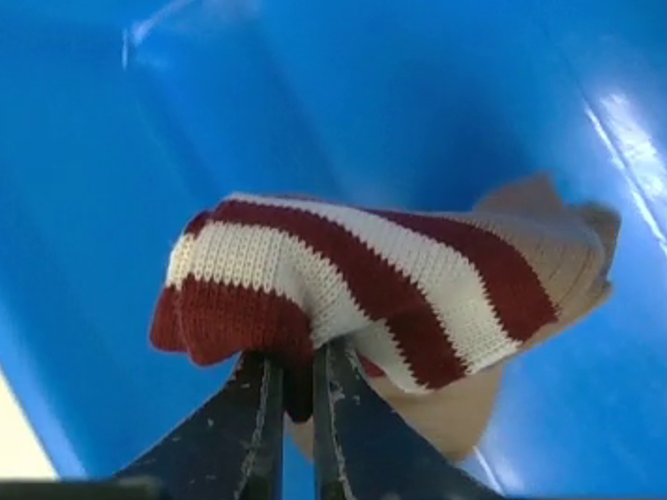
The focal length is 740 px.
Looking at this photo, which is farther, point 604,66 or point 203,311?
point 604,66

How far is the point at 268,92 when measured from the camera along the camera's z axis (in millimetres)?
326

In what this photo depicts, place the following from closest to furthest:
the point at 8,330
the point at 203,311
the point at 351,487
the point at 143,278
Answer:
the point at 351,487, the point at 203,311, the point at 8,330, the point at 143,278

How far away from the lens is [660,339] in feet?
0.977

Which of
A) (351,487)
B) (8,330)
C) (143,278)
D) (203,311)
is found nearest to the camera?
(351,487)

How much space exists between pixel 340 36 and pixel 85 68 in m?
0.112

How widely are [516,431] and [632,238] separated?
3.80 inches

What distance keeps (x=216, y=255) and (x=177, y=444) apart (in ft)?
0.155

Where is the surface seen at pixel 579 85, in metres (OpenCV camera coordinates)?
(0.097, -0.065, 0.289)

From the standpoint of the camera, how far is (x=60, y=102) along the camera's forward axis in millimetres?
298

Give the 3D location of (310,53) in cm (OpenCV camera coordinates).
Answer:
(-1.0, -8.6, 31.7)

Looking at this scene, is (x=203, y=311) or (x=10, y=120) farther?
(x=10, y=120)

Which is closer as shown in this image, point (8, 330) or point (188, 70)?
point (8, 330)

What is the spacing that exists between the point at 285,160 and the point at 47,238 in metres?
0.110

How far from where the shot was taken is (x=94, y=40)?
32.1 centimetres

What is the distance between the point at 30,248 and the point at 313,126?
0.129 meters

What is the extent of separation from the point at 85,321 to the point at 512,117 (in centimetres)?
18.5

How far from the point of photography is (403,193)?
31.7 centimetres

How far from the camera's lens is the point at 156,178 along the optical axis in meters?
0.331

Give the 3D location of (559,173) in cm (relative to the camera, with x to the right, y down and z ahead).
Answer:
(9.1, -3.1, 29.7)

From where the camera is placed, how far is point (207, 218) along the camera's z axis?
0.131m

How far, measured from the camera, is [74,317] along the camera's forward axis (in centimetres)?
26.2

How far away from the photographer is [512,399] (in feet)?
1.047
